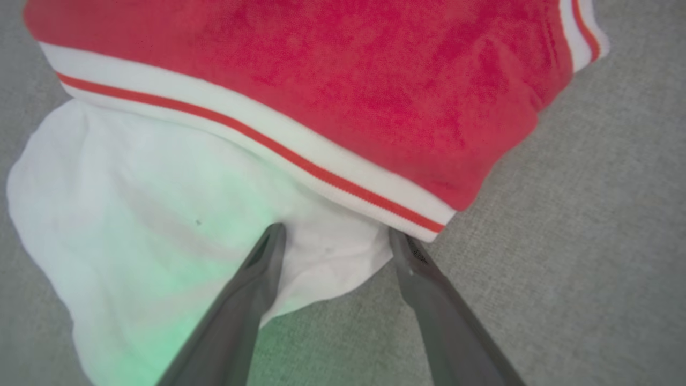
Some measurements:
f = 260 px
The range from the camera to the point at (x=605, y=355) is 10 cm.
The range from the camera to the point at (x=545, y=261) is 10 cm.
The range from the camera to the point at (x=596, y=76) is 10 cm.
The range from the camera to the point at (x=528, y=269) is 10 cm.
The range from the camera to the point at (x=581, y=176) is 10 cm.
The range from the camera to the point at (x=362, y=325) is 10 cm.
